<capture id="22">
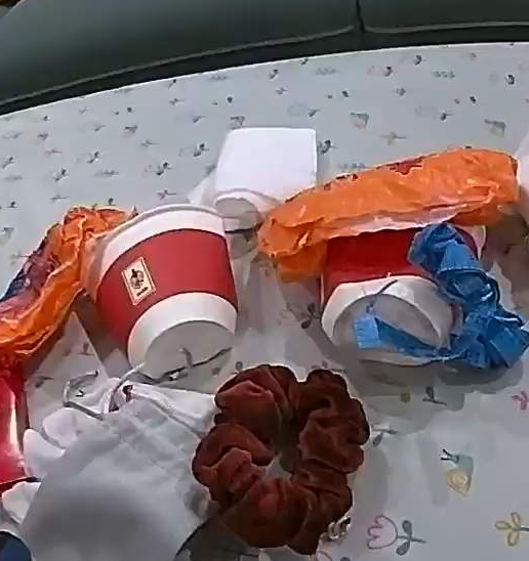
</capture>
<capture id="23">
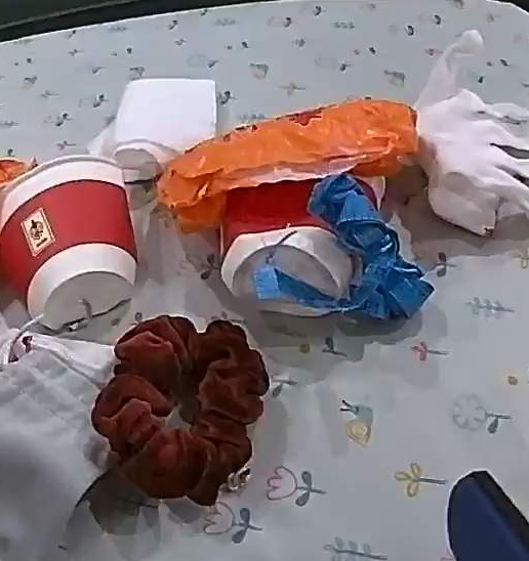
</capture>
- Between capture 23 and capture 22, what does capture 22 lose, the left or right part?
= right
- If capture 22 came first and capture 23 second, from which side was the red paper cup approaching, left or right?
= right
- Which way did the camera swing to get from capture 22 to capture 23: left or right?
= right
